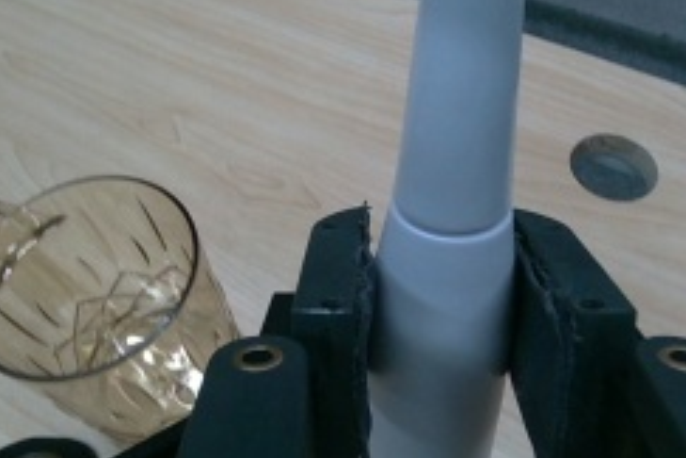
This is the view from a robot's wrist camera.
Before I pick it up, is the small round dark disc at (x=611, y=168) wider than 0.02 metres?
Yes.
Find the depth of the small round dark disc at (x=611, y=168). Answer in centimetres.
35.2
